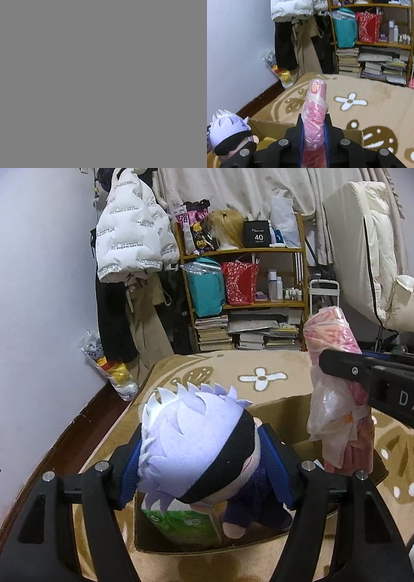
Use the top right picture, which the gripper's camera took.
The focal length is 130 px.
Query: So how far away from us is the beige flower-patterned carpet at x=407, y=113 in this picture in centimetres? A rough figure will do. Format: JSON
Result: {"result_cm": 30}
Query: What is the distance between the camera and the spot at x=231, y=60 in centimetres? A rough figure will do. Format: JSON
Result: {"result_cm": 94}
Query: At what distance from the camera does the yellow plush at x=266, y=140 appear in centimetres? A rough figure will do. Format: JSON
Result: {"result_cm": 28}
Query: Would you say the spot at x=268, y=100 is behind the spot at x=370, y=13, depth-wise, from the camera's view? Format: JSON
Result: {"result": true}
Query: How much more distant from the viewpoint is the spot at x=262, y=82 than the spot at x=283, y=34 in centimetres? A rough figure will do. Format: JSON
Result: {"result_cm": 27}
